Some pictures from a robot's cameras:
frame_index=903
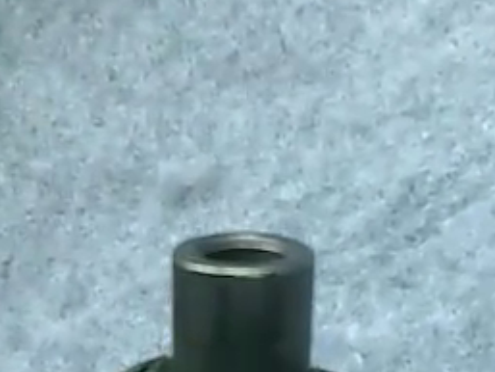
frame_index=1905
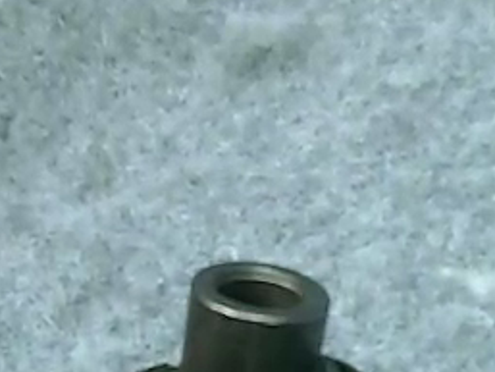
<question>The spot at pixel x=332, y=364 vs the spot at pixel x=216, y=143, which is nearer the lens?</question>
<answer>the spot at pixel x=332, y=364</answer>
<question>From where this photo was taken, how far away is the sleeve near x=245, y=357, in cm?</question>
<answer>~10.8 cm</answer>
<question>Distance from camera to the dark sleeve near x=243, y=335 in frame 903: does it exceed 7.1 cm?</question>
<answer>yes</answer>
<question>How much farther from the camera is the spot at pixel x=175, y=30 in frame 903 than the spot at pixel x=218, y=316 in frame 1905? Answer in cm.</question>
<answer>11.8 cm</answer>
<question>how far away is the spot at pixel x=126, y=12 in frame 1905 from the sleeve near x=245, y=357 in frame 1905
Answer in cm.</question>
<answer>~8.3 cm</answer>
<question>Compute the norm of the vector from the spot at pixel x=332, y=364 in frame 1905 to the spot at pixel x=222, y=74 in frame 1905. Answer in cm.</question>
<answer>~6.2 cm</answer>
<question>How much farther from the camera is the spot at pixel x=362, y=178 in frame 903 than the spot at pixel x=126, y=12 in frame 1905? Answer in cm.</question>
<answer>2.9 cm</answer>
